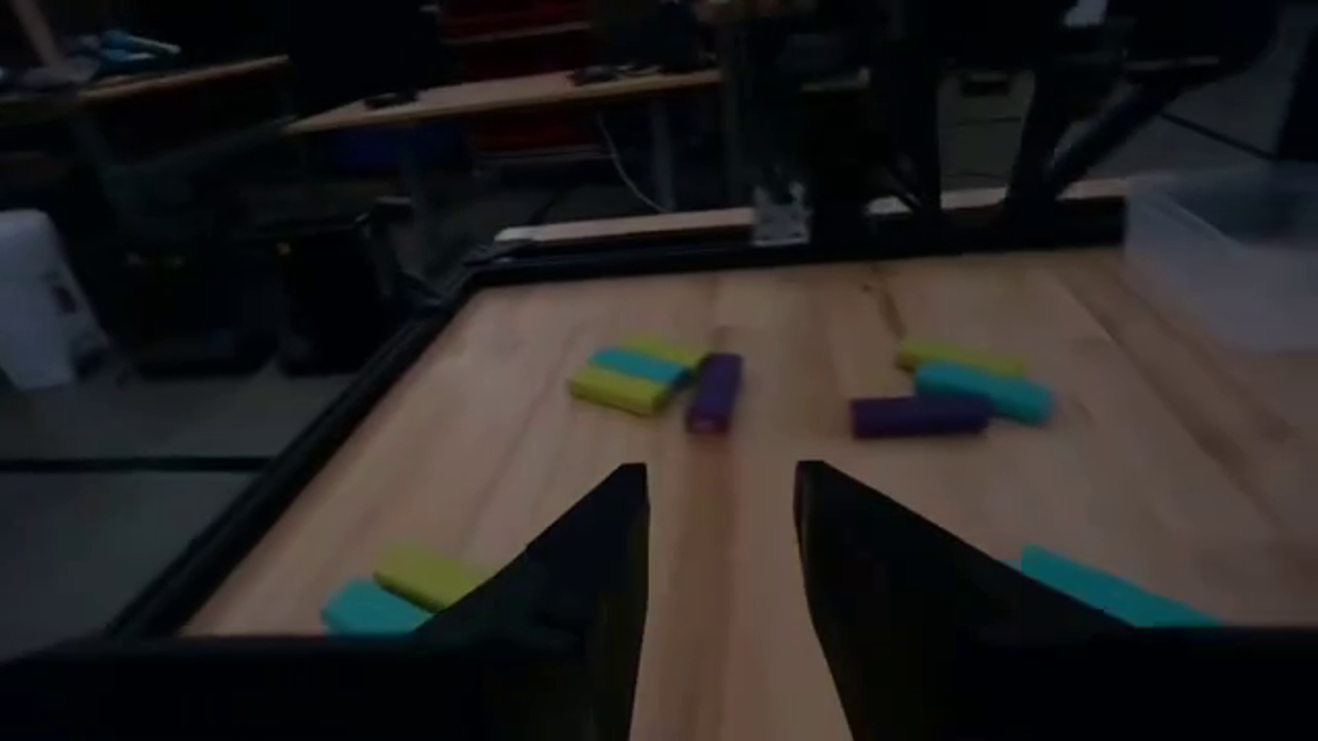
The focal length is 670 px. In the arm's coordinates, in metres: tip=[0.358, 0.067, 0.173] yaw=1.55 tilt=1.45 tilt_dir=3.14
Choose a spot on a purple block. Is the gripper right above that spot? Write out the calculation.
Purple block: pixel (913, 414)
Where the gripper would land: below the image
Offset right in the image ≈ 0.118 m
Offset up in the image ≈ 0.249 m
Image right, in the arm's axes = (cos(yaw), sin(yaw)) = (cos(1.55), sin(1.55)) = (0.021, 1.000)
Image up, in the arm's axes = (-sin(yaw), cos(yaw)) = (-1.000, 0.021)
Move = offset right * image right + offset up * image up = 0.118 * (0.021, 1.000) + 0.249 * (-1.000, 0.021) = (-0.247, 0.123) m
Target = tip + move = (0.358, 0.067) + (-0.247, 0.123) = (0.111, 0.190) m
Length of the move = sqrt((-0.247)^2 + 0.123^2) = 0.276 m
Lined up (within 0.02 m)? 0.276 >= 0.02, so no
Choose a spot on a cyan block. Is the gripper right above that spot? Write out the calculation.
Cyan block: pixel (363, 610)
Where the gripper would land: below the image
Offset right in the image ≈ -0.171 m
Offset up in the image ≈ 0.138 m
Image right, in the arm's axes = (cos(yaw), sin(yaw)) = (cos(1.55), sin(1.55)) = (0.021, 1.000)
Image up, in the arm's axes = (-sin(yaw), cos(yaw)) = (-1.000, 0.021)
Move = offset right * image right + offset up * image up = -0.171 * (0.021, 1.000) + 0.138 * (-1.000, 0.021) = (-0.142, -0.168) m
Target = tip + move = (0.358, 0.067) + (-0.142, -0.168) = (0.216, -0.101) m
Length of the move = sqrt((-0.142)^2 + (-0.168)^2) = 0.220 m
Lined up (within 0.02 m)? 0.220 >= 0.02, so no
